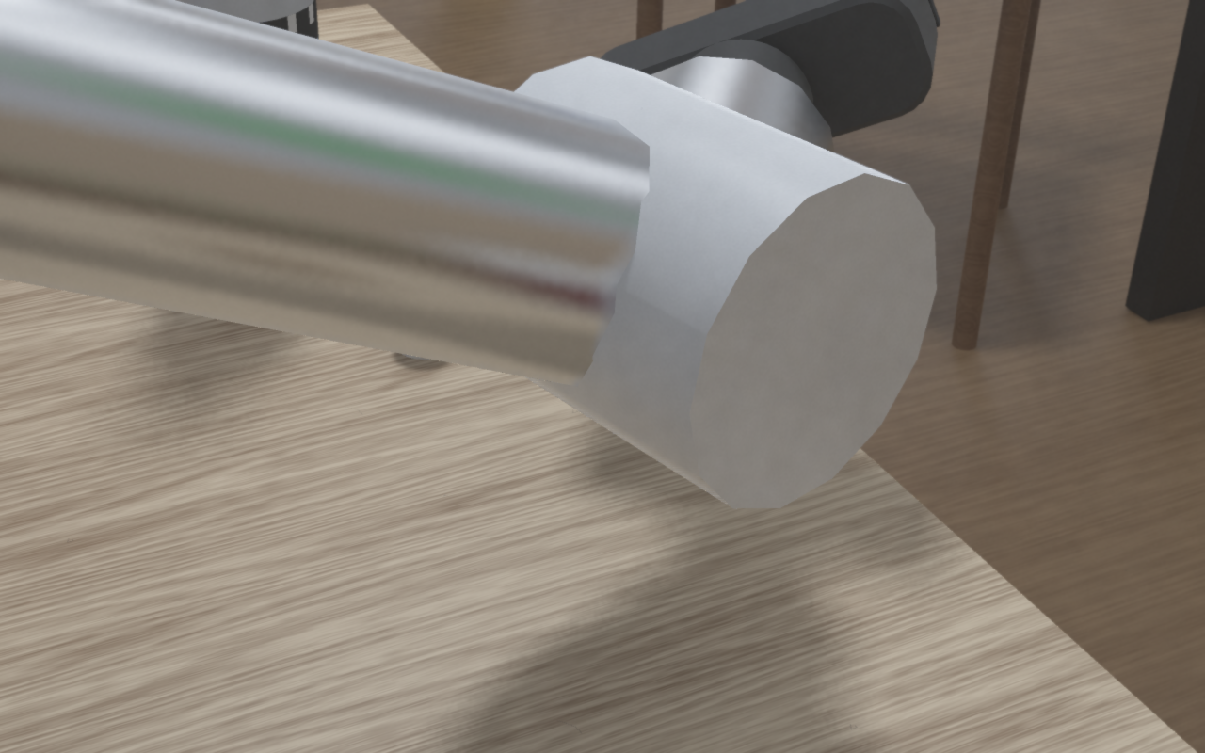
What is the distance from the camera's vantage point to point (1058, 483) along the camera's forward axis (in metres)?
1.658

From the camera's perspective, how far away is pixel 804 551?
0.539 m

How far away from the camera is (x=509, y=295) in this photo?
39.0 centimetres

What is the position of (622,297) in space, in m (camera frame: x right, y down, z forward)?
(0.005, -0.019, 0.398)

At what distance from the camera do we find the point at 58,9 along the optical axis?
34.6 centimetres

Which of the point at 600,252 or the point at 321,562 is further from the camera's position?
the point at 321,562

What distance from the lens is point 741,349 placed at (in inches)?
15.41

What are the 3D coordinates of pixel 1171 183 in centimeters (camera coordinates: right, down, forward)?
(63.0, -21.4, 185.0)

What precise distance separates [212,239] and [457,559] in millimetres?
198

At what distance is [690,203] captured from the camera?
0.396 meters

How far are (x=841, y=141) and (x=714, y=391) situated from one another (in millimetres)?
2023

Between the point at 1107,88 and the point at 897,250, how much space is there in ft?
7.485

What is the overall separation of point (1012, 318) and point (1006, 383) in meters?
0.148

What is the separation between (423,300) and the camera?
38.5 cm

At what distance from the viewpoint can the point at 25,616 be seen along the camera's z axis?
1.655 feet

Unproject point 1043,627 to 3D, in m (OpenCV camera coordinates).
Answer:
(0.134, 0.076, 0.509)

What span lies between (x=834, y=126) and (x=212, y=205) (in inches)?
9.73

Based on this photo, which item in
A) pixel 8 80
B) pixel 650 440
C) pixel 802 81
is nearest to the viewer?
pixel 8 80

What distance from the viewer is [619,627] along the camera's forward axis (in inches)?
19.90

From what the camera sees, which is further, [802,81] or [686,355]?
[802,81]

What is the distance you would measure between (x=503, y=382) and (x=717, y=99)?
0.194m

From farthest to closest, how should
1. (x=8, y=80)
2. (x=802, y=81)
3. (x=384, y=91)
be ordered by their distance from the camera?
1. (x=802, y=81)
2. (x=384, y=91)
3. (x=8, y=80)
